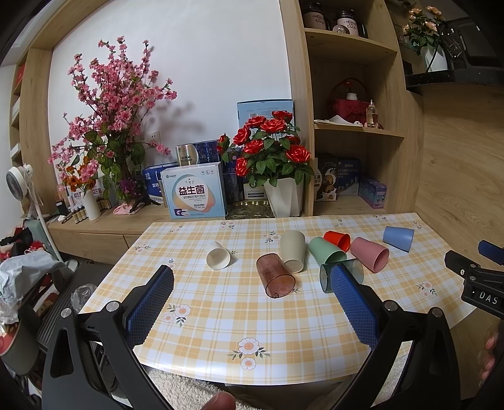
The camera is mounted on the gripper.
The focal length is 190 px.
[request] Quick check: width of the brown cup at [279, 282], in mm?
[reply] The real width of the brown cup at [279, 282] is roughly 60 millimeters.
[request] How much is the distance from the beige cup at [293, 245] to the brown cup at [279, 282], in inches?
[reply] Straight-line distance, the beige cup at [293, 245] to the brown cup at [279, 282]: 5.1 inches.
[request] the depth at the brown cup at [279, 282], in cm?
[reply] The depth of the brown cup at [279, 282] is 38.5 centimeters.
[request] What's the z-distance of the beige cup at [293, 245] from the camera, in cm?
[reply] In camera coordinates, the beige cup at [293, 245] has a depth of 48.8 centimeters.
